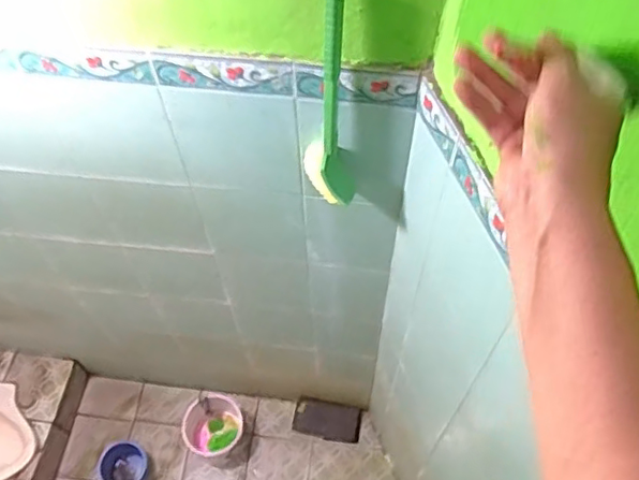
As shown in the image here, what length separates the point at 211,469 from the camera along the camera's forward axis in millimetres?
2236

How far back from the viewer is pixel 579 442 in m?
0.333

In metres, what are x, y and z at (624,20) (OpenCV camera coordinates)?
(0.233, -0.167, 0.483)

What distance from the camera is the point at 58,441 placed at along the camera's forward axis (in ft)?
7.378

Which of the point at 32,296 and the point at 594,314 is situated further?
the point at 32,296

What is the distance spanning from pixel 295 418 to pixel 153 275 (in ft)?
3.235

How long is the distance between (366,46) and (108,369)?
5.771 ft

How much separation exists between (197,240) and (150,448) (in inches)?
48.16

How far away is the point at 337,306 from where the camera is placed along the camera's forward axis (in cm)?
157.7

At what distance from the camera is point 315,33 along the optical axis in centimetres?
85.1

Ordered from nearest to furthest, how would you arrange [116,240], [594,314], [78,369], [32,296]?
[594,314], [116,240], [32,296], [78,369]

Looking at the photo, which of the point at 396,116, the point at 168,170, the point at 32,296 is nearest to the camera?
the point at 396,116

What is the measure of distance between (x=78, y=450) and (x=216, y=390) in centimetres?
59.4

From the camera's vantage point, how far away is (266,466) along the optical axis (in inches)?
89.58

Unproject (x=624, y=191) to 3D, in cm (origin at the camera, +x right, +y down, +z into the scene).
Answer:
(25.7, -4.1, 53.9)

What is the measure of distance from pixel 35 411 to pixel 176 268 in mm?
1041

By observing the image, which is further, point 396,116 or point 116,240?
point 116,240

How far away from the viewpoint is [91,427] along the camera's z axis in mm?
2379

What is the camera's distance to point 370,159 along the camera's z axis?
41.54 inches

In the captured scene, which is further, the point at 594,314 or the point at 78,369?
the point at 78,369

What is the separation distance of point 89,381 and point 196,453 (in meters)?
0.521

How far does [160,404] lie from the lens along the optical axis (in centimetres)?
237.1

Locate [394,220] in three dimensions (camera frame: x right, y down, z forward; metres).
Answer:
(0.138, -0.036, 1.196)
